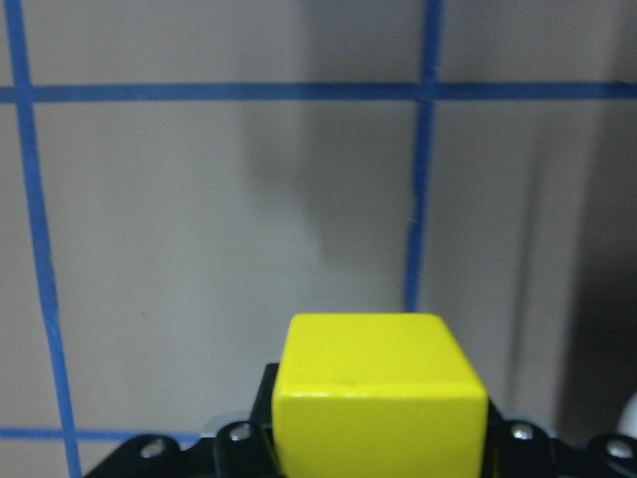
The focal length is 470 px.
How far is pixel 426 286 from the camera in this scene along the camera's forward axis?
0.962 ft

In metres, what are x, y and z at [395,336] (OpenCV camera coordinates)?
(0.019, 0.028, 0.131)

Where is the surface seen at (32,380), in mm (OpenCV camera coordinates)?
(-203, 99, 320)

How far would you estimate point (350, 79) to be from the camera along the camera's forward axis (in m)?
0.262

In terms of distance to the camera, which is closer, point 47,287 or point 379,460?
point 379,460

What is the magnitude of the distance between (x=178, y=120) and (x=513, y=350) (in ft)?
0.828

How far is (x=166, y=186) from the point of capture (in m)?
0.281

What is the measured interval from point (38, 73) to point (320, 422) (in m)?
0.267

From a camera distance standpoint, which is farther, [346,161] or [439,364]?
[346,161]

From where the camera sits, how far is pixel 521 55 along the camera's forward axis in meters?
0.257

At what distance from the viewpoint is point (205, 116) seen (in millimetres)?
270

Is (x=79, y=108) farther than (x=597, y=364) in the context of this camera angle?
No

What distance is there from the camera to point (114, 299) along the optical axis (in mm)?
302

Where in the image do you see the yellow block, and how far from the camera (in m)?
[379, 393], 0.104 m

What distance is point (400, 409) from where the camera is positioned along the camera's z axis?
10.5cm

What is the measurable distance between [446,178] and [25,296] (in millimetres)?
279

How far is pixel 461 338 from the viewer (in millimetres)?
301

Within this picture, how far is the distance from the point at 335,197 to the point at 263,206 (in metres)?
0.044
